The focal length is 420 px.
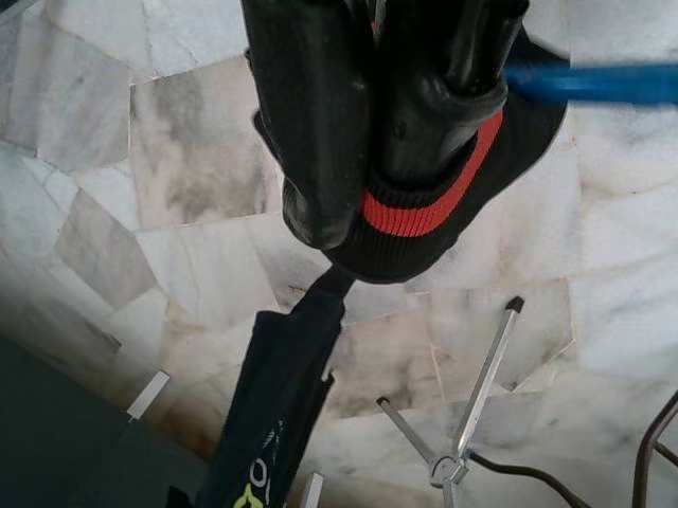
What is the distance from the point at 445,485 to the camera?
717 millimetres

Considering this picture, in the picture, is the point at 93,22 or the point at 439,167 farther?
the point at 93,22

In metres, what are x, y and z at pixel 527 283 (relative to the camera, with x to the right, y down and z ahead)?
(0.376, 0.042, 0.841)

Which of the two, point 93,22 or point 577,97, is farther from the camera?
point 93,22

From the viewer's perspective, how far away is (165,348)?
3.881 feet

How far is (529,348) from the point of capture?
0.91m

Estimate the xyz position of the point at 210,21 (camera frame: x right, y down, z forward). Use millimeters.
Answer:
(-220, -417, 733)

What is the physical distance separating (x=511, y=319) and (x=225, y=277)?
2.086 feet

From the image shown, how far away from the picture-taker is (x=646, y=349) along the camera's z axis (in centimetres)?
85.8

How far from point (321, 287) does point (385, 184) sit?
469 mm

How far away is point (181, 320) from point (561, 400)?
3.100 feet

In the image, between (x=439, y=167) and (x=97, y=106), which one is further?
(x=97, y=106)

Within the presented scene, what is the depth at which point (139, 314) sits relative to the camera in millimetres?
1140

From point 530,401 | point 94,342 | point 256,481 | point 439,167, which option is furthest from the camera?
point 94,342

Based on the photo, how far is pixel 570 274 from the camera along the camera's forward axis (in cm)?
81.3

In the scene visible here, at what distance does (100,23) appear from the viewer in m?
0.78

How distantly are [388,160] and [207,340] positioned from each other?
44.92 inches

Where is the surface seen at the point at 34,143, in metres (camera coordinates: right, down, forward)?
(-0.672, -0.263, 0.939)

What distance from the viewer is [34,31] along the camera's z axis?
816 mm

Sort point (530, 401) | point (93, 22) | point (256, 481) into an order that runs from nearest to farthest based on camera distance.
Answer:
point (256, 481)
point (93, 22)
point (530, 401)

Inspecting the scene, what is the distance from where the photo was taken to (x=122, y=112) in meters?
0.85

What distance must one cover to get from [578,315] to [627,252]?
0.16 metres

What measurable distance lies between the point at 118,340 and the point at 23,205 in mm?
426
